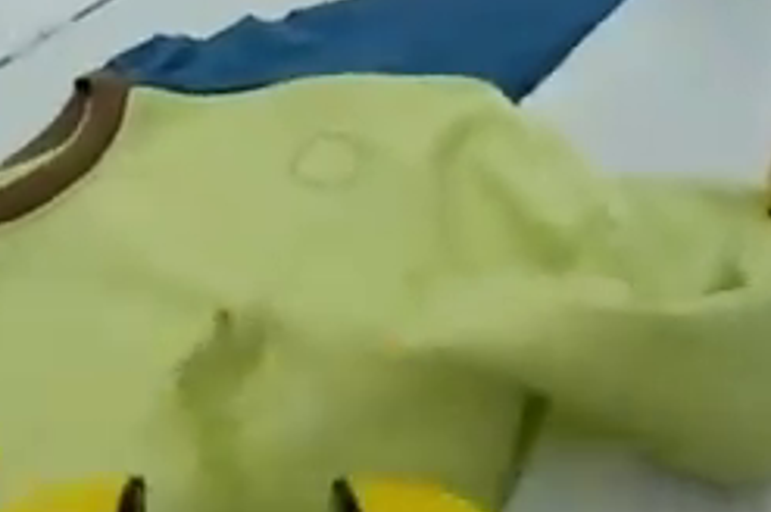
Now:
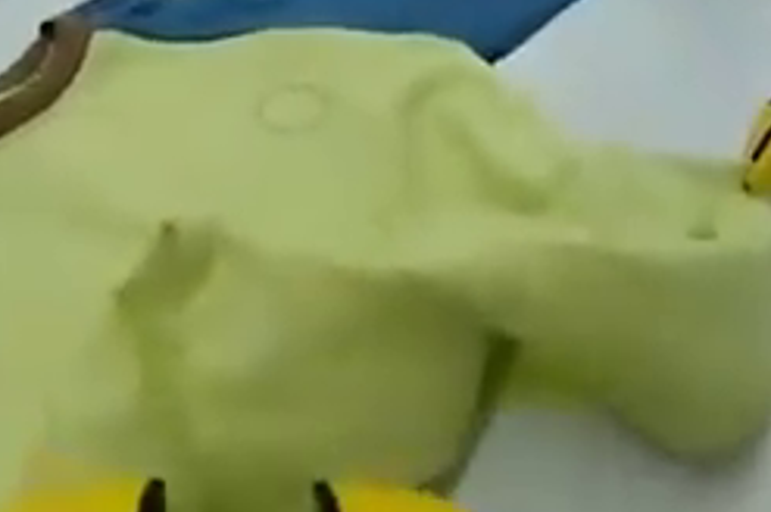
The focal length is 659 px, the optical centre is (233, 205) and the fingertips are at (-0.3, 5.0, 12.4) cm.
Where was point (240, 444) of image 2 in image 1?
[291, 502]
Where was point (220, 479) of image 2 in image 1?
out of view
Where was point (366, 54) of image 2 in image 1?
[399, 100]
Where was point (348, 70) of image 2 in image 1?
[381, 118]
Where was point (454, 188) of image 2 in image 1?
[488, 240]
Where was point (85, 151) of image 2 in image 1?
[128, 214]
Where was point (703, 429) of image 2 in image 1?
[730, 463]
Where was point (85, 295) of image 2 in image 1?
[133, 360]
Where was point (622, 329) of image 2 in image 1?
[649, 377]
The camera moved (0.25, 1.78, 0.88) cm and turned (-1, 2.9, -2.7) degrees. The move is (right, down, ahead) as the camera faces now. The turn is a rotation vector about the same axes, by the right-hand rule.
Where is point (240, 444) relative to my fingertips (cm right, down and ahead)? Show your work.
In image 1: (291, 502)
Lens distortion: too large to triangulate
Depth by eye ≈ 14.0 cm
Right of the camera ≈ 0.2 cm
Down from the camera ≈ 5.3 cm
Offset = (right, down, depth) - fingertips = (0.2, 5.3, 14.0) - (-0.3, 5.0, 12.4) = (0.5, 0.3, 1.6) cm
Is that point where the fingertips would close? no
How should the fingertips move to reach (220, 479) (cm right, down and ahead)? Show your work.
In image 1: out of view, so can't triangulate
Depth by eye ≈ 14.0 cm
Right of the camera ≈ -0.3 cm
Down from the camera ≈ 6.2 cm
Offset = (right, down, depth) - fingertips = (-0.3, 6.2, 14.0) - (-0.3, 5.0, 12.4) = (0.0, 1.2, 1.6) cm
Is that point where the fingertips would close? no
